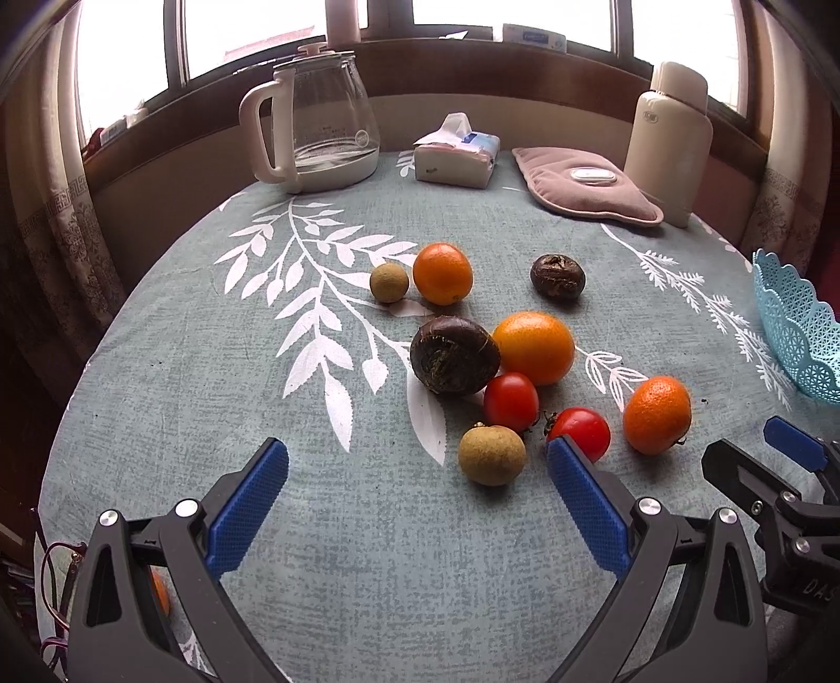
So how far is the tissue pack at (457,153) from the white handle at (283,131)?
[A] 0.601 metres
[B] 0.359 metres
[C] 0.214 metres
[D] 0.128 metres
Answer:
[C]
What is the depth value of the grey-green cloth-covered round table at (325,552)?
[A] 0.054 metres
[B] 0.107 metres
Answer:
[B]
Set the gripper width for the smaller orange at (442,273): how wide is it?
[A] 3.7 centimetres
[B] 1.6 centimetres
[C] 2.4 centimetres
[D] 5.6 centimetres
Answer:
[A]
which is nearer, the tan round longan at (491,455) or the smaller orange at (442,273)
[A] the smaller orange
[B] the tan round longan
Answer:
[B]
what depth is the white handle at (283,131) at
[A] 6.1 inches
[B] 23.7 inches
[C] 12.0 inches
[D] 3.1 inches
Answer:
[C]
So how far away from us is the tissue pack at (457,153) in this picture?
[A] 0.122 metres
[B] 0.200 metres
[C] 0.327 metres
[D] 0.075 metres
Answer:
[C]
